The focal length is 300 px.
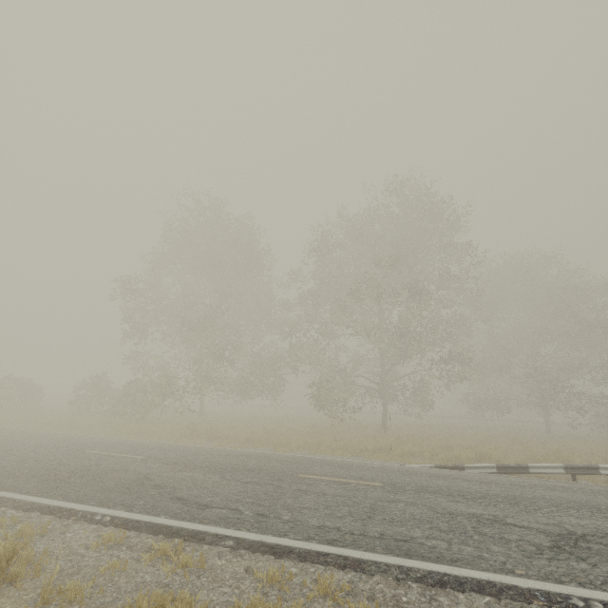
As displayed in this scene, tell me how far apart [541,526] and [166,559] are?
662 cm

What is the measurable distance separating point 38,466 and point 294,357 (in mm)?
14729

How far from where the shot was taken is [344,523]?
18.1ft

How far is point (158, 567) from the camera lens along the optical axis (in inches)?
169

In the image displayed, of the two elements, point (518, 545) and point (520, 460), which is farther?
point (520, 460)

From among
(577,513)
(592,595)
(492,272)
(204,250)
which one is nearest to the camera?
(592,595)

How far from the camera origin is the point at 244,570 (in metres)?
4.30

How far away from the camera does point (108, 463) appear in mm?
8844

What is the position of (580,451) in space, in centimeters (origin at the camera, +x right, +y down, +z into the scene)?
(1456, 777, 1598)

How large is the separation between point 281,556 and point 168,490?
351cm

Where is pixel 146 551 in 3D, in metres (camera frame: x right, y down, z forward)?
(-2.42, 3.80, 4.67)

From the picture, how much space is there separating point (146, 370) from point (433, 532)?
23.5 m

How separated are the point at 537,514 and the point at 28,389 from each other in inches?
1258

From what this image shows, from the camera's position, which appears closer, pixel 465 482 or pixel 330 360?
pixel 465 482

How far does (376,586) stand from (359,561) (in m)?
0.42

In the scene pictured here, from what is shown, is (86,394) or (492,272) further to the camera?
(492,272)

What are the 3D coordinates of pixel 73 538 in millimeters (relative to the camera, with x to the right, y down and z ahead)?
(-3771, 3834, 4977)

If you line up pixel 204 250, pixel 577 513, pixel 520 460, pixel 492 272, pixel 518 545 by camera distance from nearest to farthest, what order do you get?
pixel 518 545 < pixel 577 513 < pixel 520 460 < pixel 204 250 < pixel 492 272

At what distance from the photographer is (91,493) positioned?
21.4ft

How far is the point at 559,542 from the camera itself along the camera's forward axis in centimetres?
511

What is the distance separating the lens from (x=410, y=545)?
16.0 ft

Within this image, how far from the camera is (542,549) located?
488 centimetres

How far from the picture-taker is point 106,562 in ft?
14.2
